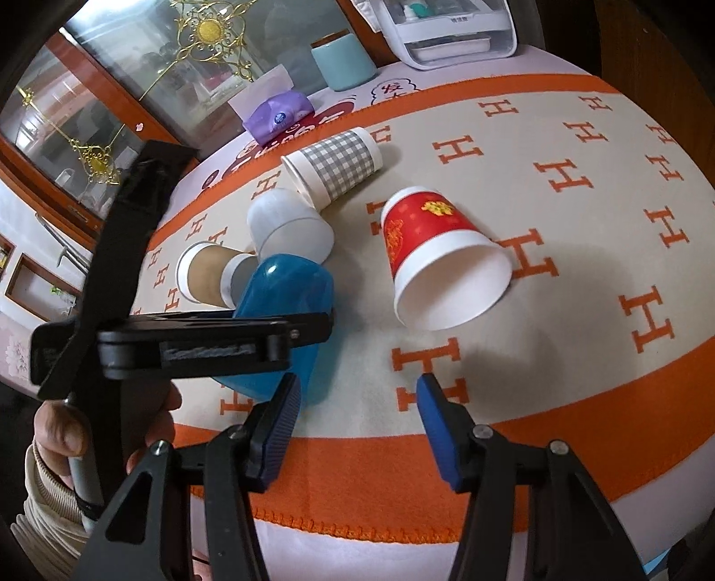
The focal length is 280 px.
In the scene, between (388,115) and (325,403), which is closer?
(325,403)

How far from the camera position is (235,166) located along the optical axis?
1.571 ft

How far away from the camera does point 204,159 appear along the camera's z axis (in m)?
0.69

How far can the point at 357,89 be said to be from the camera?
0.43 meters

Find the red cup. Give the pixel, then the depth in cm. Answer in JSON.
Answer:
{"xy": [438, 254], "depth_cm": 12.3}

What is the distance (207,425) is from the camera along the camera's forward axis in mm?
227

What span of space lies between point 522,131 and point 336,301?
0.915 ft

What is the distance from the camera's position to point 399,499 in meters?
0.14

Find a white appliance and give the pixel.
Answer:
(452,35)

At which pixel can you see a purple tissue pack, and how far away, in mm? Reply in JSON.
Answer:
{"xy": [277, 114], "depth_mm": 421}

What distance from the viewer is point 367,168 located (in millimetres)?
248

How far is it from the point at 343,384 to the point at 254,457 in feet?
0.41

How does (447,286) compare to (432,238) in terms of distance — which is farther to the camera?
(447,286)

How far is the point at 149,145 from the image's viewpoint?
0.08 metres

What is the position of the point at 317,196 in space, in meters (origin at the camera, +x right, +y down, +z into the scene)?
(-0.038, -0.103, 0.239)

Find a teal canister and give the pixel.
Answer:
[344,62]

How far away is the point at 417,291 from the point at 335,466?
0.426ft

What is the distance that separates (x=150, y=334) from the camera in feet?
0.26

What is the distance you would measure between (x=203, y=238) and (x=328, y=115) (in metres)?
0.31

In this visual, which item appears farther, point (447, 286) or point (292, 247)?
point (292, 247)

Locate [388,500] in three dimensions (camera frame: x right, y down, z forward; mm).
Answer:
(19, 124, 143)
